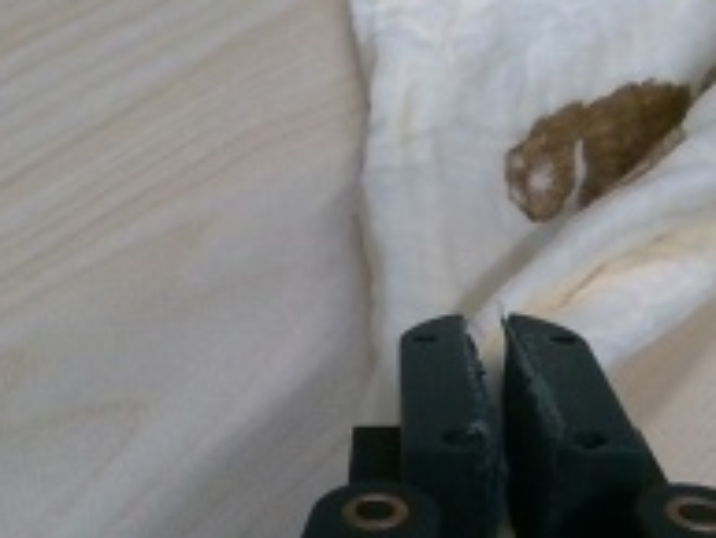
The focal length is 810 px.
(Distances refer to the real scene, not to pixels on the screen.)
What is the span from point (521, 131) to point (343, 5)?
0.167 ft

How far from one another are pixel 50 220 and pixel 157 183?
0.021 meters

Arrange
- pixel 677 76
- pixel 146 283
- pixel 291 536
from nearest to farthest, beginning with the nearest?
pixel 291 536
pixel 146 283
pixel 677 76

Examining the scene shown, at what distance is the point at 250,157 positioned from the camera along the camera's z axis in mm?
165

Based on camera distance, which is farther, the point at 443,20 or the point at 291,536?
the point at 443,20

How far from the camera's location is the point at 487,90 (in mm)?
172

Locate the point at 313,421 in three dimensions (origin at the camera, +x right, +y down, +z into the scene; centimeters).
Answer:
(-0.7, 2.6, 13.9)

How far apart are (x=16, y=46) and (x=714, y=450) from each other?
161 millimetres

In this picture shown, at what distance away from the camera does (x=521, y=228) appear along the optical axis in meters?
0.153

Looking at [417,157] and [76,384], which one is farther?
[417,157]

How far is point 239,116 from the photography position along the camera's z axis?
17.0 cm

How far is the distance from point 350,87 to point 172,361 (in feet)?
0.229

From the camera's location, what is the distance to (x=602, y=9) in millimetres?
183

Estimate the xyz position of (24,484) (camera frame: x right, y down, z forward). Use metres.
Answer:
(-0.054, 0.035, 0.133)

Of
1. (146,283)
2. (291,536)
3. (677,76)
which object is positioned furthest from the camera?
(677,76)

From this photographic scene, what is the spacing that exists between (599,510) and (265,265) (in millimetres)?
93

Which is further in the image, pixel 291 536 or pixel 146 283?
pixel 146 283

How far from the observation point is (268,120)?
0.169 meters

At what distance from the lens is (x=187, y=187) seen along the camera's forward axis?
16.1cm

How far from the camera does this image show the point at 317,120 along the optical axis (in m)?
0.169

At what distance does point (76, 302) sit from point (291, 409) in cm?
4.4

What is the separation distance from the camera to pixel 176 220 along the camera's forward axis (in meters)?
0.158

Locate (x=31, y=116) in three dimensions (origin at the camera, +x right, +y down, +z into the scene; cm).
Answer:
(-6.5, -3.0, 16.9)
